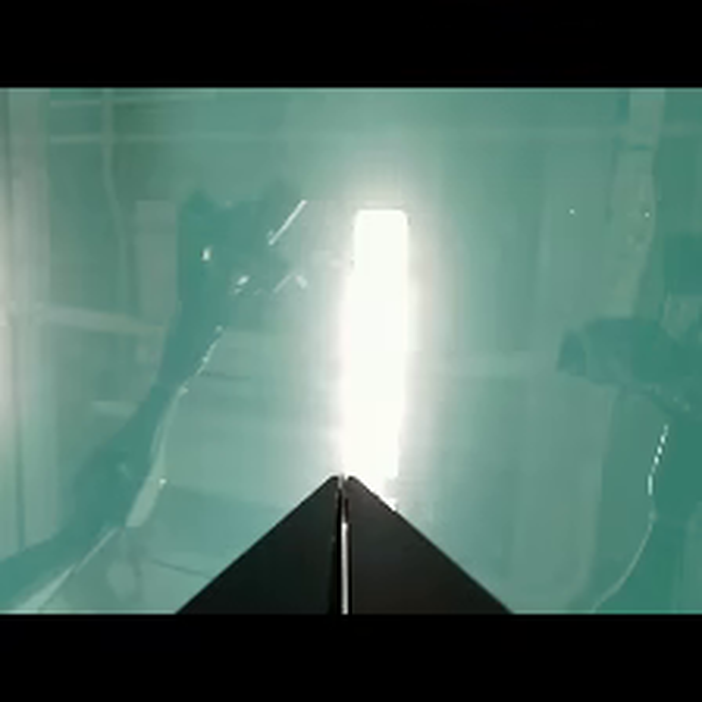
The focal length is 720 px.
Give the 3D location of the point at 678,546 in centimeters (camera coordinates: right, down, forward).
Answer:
(18.4, 7.8, 35.6)

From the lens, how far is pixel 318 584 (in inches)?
4.48

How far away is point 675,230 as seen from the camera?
332mm

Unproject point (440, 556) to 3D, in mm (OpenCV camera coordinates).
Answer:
(24, 29, 125)

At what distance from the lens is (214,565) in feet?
1.532

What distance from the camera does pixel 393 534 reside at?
0.134 meters

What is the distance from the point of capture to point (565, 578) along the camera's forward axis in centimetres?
38.1

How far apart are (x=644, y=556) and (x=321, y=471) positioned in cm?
17.7

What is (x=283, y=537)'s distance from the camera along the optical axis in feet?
0.432

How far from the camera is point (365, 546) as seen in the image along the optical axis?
138 millimetres

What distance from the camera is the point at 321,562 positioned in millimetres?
122

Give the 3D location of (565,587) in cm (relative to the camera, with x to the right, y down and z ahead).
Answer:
(13.9, 10.5, 38.2)

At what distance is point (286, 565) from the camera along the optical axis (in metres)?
0.119
